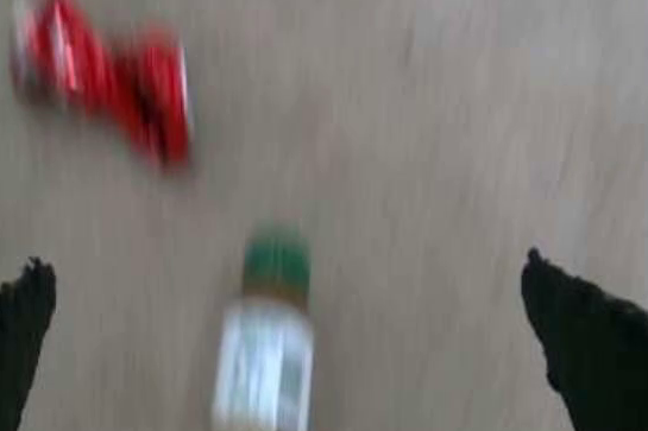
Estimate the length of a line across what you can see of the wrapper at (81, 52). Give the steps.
Real size ≈ 11.0 cm
Endpoints: (15, 17), (189, 110)
Size in the image = √((189 − 15)² + (110 − 17)²) = 197 px
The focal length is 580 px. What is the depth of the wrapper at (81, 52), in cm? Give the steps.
Distance = focal length × real size / size in the image = 580 × 11.0 / 197 = 32.4 cm
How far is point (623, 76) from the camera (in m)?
0.421
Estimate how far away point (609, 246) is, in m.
0.384
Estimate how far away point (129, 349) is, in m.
0.330
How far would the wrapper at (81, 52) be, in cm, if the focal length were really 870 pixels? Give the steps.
Distance = focal length × real size / size in the image = 870 × 11.0 / 197 = 48.6 cm
